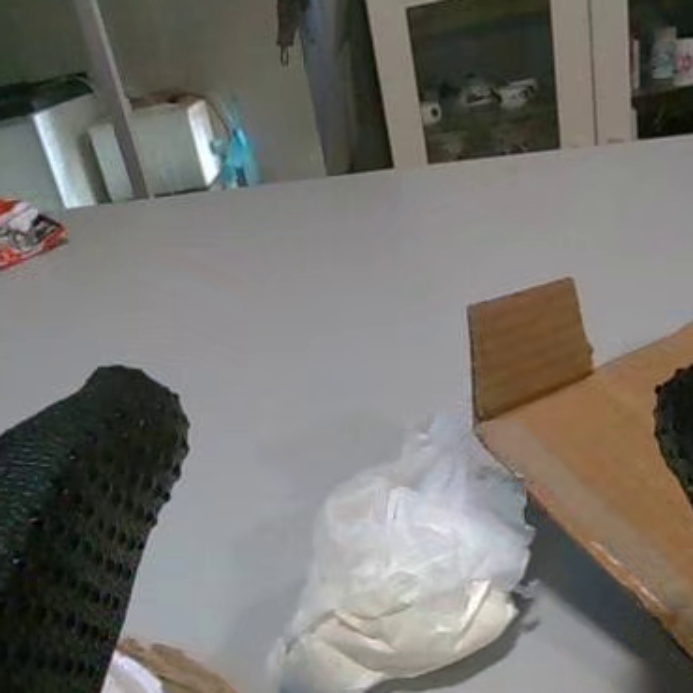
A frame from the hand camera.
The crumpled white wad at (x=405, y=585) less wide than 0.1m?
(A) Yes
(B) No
A
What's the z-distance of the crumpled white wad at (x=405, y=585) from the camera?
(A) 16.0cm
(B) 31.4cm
A
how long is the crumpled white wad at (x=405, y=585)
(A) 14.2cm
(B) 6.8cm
B
